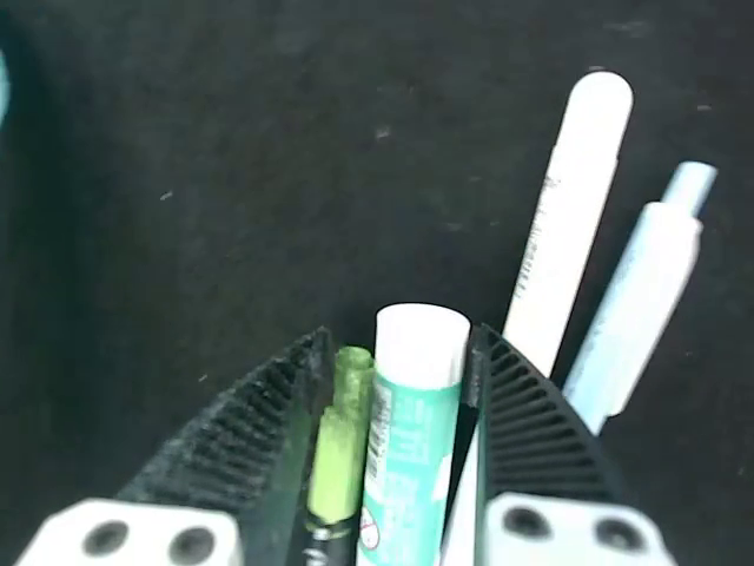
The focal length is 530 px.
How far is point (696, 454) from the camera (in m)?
0.14
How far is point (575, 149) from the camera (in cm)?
11.4
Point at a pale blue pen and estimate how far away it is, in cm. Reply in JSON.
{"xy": [637, 307], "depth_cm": 11.7}
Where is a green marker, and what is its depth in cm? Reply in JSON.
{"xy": [339, 441], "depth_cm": 12.3}
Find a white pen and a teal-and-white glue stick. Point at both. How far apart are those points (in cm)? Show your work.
White pen: pixel (573, 201), depth ≈ 11.5 cm
Teal-and-white glue stick: pixel (407, 436), depth ≈ 11.4 cm
Offset across the image ≈ 6.2 cm
Depth offset = 11.5 - 11.4 = 0.1 cm
Straight-line distance = √(offset across the image² + depth offset²) = √(6.2² + 0.1²) = 6.2 cm
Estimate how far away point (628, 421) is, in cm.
13.4
